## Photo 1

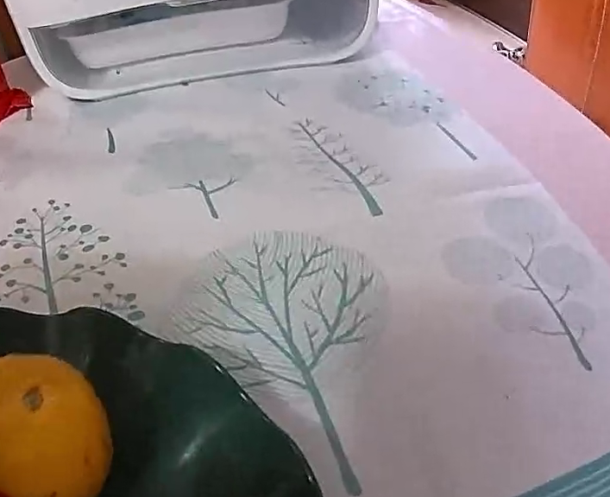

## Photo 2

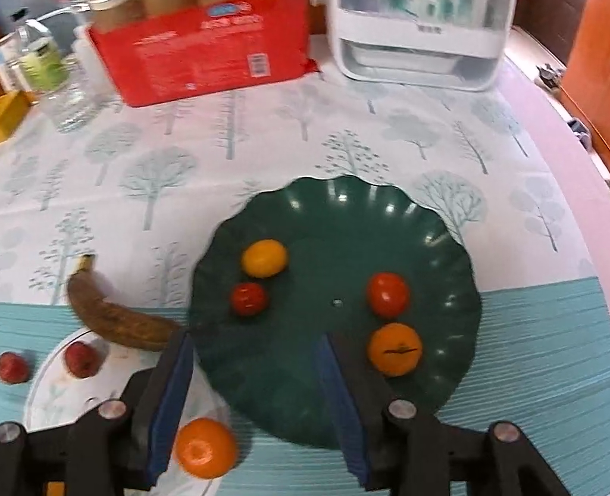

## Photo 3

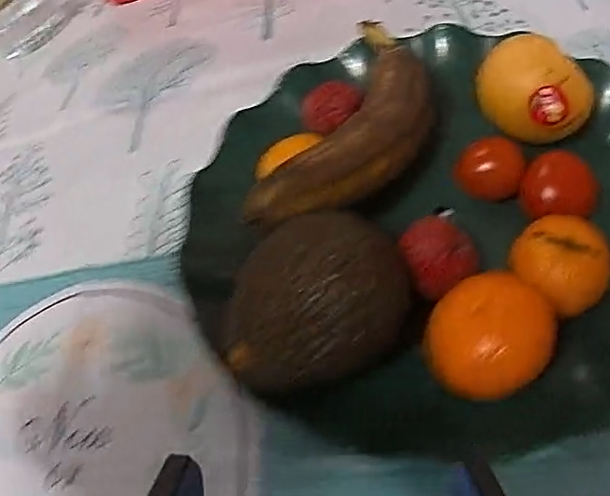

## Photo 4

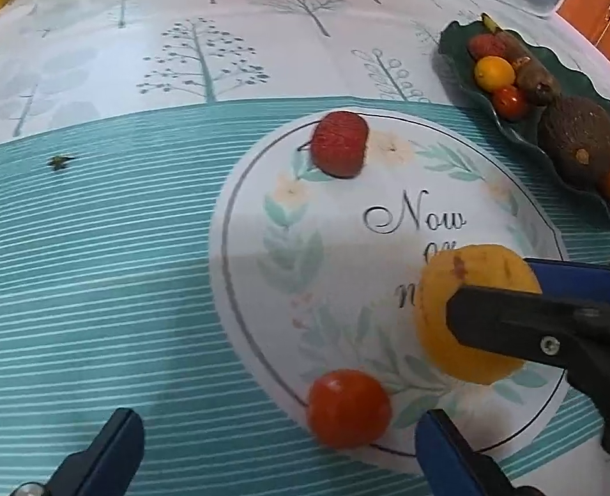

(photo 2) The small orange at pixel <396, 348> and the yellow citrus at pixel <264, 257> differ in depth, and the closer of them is the small orange.
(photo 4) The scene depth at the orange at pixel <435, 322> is 12.5 centimetres.
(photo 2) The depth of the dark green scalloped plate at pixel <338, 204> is 34.1 centimetres.
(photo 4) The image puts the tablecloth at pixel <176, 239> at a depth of 16.7 centimetres.
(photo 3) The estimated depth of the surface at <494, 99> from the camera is 25.2 centimetres.
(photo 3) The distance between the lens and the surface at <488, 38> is 29.4 centimetres.
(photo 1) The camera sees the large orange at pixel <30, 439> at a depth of 11.6 centimetres.
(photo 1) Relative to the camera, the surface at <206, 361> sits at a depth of 16.3 centimetres.
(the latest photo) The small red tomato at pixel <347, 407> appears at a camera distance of 11.7 centimetres.
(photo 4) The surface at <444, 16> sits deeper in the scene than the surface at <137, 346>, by 22.8 centimetres.
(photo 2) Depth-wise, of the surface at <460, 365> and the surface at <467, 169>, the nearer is the surface at <460, 365>.
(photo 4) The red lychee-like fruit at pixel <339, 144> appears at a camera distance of 18.1 centimetres.
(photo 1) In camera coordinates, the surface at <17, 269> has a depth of 23.4 centimetres.
